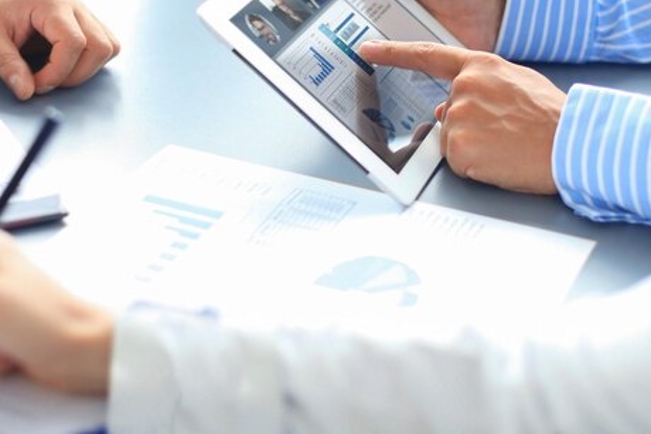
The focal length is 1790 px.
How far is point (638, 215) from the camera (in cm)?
114.7
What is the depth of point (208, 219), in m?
1.129
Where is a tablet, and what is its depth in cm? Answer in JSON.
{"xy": [323, 44], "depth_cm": 122.9}
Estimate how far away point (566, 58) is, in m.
1.359
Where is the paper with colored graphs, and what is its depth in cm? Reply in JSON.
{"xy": [314, 249], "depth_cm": 110.3}
